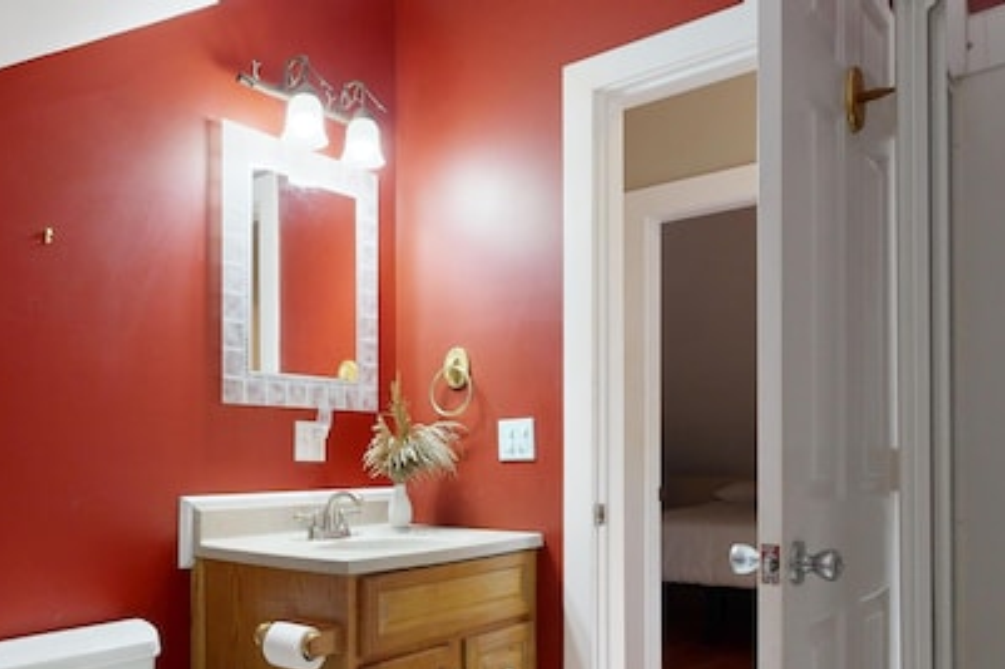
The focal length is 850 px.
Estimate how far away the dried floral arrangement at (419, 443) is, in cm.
238.9
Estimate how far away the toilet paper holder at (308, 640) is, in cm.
172.9
